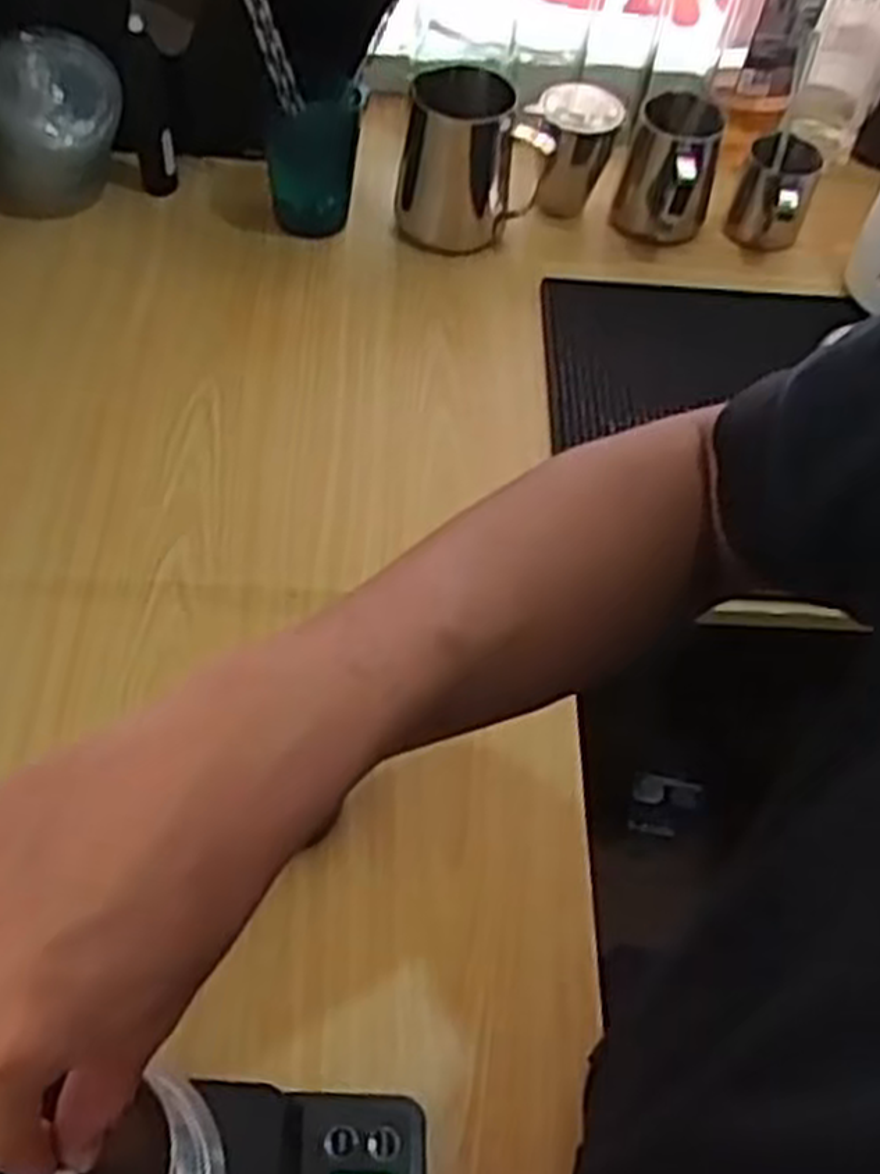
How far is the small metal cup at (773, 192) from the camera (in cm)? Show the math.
Opposite edges: (796, 134), (753, 253)
Physical span ~ 10.1 cm
Apparent span = sqrt((796 - 753)**2 + (253 - 134)**2) = 127 px
Focal length ~ 1110 px
Depth = focal length * physical span / apparent span = 1110 * 10.1 / 127 = 88.3 cm
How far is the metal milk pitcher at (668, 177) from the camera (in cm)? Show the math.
Opposite edges: (693, 90), (648, 246)
Physical span ~ 12.8 cm
Apparent span = sqrt((693 - 648)**2 + (246 - 90)**2) = 162 px
Depth = focal length * physical span / apparent span = 1110 * 12.8 / 162 = 87.7 cm
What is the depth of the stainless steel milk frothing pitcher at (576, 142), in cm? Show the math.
Opposite edges: (595, 84), (540, 217)
Physical span ~ 11.4 cm
Apparent span = sqrt((595 - 540)**2 + (217 - 84)**2) = 144 px
Depth = focal length * physical span / apparent span = 1110 * 11.4 / 144 = 87.9 cm
